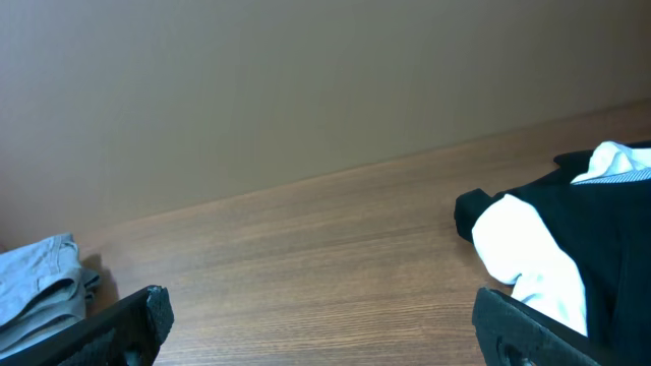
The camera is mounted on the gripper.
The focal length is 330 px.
> Please report the distance between the fingertips and the black garment at <595, 215>.
Approximately 33.8 cm.
> How far do I shift left or right to line up with the white garment at <527, 263>?
17.0 cm right, more or less.
> If the gripper moves 9.8 cm in the direction it points, is it still short of the white garment at <527, 263>, or not? (Y/N)
Y
